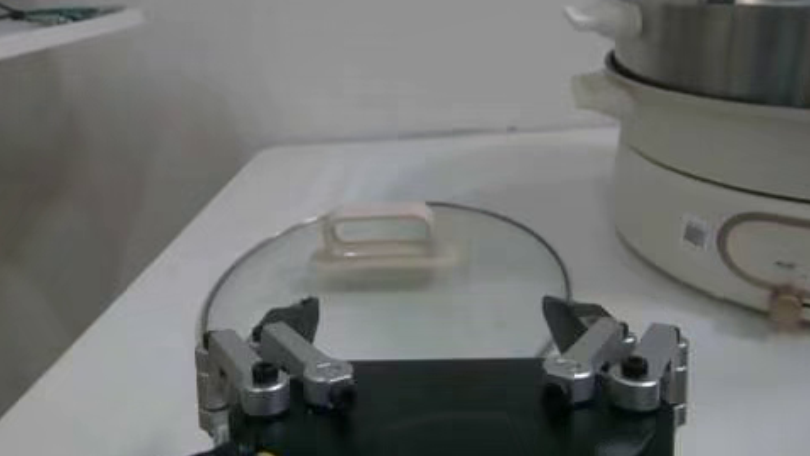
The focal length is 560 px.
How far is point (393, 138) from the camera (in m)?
0.798
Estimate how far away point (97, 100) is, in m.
0.821
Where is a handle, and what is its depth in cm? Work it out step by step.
Pixel: (607, 16)
Endpoints: (566, 17), (641, 17)
Size in pixels = 641 - 566 = 75 px
Actual size ~ 5.2 cm
Distance from the camera = focal length * actual size / size in pixels = 560 * 5.2 / 75 = 38.8 cm
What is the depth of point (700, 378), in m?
0.325
